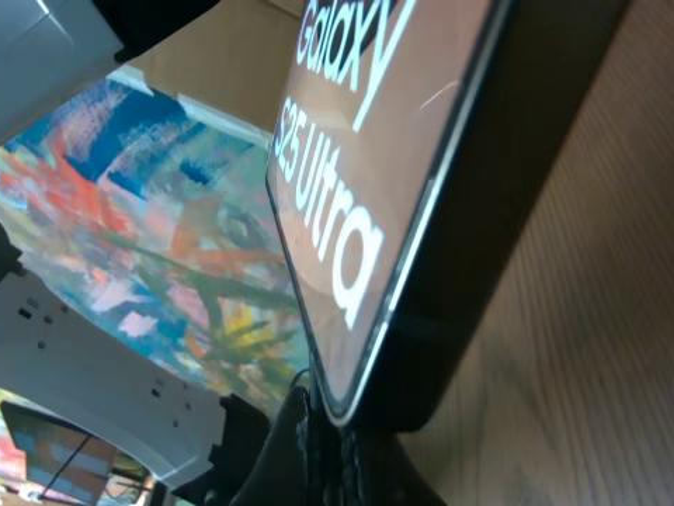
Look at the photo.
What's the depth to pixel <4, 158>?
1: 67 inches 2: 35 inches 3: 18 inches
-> 2: 35 inches
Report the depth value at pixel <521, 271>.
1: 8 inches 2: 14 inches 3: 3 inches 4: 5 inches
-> 2: 14 inches
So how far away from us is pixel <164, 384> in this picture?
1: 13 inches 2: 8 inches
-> 1: 13 inches
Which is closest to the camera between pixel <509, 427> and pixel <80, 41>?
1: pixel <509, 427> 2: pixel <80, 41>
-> 2: pixel <80, 41>
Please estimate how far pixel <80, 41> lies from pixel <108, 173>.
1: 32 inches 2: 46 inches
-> 1: 32 inches
